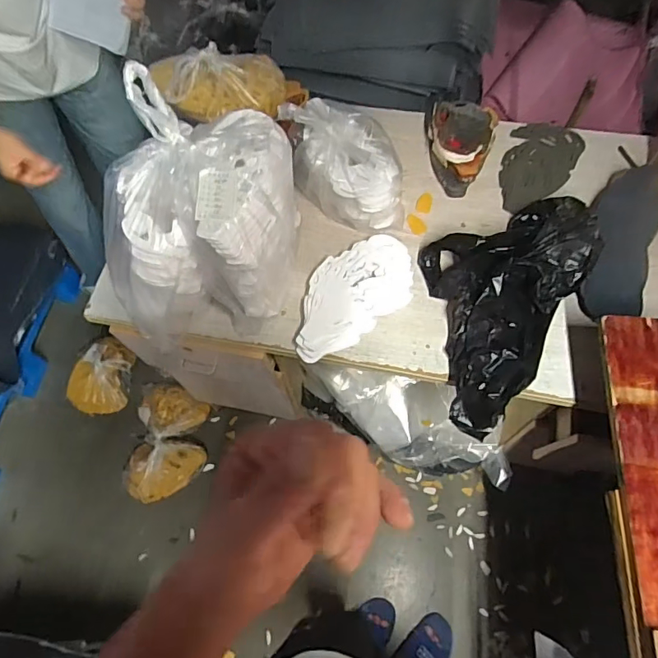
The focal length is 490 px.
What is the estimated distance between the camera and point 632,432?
61.0 cm

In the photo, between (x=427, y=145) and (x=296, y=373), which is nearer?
(x=427, y=145)

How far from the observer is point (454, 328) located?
0.805 m

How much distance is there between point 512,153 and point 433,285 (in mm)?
362

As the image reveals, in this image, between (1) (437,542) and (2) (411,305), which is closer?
(2) (411,305)

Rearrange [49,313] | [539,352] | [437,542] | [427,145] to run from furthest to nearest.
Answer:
[49,313], [437,542], [427,145], [539,352]

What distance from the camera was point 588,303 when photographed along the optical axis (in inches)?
32.75

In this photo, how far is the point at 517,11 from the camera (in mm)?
1924

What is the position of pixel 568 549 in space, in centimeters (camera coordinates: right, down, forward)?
(62.9, 57.9, 128.1)

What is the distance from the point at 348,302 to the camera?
2.637 ft

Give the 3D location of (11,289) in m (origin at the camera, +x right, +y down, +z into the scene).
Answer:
(-0.988, -0.122, 1.522)

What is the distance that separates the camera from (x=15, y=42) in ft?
3.143

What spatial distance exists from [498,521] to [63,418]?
141.1cm

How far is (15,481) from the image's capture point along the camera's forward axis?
5.073ft

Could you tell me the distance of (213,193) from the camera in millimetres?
640

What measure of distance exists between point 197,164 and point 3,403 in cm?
129.0

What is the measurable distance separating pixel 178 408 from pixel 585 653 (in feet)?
4.278

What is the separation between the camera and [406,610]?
4.311 feet

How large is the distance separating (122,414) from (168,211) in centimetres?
120.9

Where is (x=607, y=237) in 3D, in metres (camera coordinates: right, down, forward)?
(0.499, -0.164, 0.876)

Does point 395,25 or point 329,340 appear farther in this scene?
point 395,25

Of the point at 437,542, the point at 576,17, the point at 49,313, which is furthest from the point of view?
the point at 576,17

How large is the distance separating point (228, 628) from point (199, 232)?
480mm
